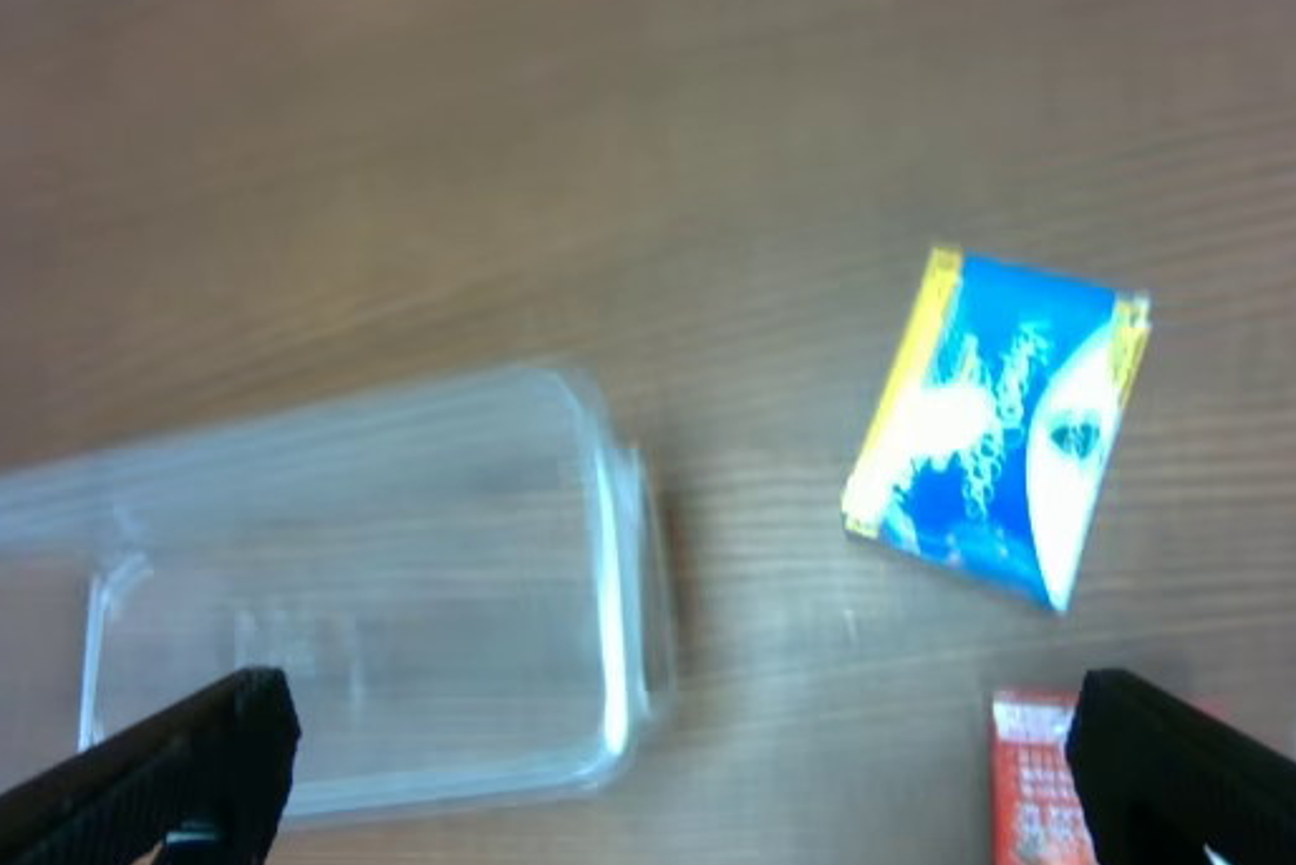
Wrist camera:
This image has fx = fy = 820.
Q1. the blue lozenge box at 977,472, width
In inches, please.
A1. Around 3.2 in.

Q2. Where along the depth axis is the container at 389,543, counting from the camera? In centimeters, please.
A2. Around 38.2 cm.

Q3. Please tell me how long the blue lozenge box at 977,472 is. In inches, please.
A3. Around 4.6 in.

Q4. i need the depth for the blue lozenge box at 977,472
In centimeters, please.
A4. Around 29.7 cm.

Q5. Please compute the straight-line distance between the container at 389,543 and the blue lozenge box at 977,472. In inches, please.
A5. Around 10.2 in.

